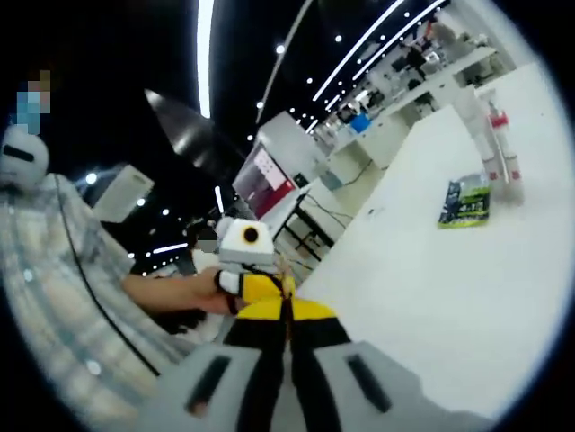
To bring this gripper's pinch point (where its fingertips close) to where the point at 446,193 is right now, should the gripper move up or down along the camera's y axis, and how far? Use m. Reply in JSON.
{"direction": "up", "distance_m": 0.103}

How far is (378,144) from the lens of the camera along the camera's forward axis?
8.534ft

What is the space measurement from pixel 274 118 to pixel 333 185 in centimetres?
248.1

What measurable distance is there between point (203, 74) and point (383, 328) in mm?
2449

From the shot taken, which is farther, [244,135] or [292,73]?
[244,135]

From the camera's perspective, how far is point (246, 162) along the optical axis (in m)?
0.755

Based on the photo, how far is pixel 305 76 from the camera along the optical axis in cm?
389.1

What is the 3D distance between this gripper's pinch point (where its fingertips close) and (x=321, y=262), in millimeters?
445

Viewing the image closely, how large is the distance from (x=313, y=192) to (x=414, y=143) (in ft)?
5.032

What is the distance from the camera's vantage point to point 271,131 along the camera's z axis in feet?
15.291

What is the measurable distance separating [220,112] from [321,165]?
8.331ft

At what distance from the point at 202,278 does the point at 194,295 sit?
45 mm

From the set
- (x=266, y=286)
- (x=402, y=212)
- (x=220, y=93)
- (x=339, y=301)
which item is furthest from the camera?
(x=220, y=93)

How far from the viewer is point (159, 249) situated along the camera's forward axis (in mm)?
4691

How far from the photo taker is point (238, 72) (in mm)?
2412

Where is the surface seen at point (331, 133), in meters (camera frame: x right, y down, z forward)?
(1.197, -2.279, 4.851)

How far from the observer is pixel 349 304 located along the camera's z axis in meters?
0.319

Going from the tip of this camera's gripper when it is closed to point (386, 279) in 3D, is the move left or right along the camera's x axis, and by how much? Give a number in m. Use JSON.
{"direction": "right", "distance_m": 0.168}

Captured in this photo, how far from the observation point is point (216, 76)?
219.0 centimetres

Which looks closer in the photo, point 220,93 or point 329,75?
point 220,93

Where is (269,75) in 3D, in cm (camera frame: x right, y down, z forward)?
(-38.4, -277.8, 298.3)

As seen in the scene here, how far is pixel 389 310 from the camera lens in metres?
0.236

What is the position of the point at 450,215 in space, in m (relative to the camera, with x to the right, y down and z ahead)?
(0.302, 0.001, 0.254)

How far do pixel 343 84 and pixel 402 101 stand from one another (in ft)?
11.405

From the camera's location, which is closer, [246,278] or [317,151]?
[246,278]

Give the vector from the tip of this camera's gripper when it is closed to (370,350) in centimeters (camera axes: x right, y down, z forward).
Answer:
(2.0, -0.4, -7.5)

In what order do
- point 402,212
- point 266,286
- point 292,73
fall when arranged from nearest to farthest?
point 266,286 → point 402,212 → point 292,73
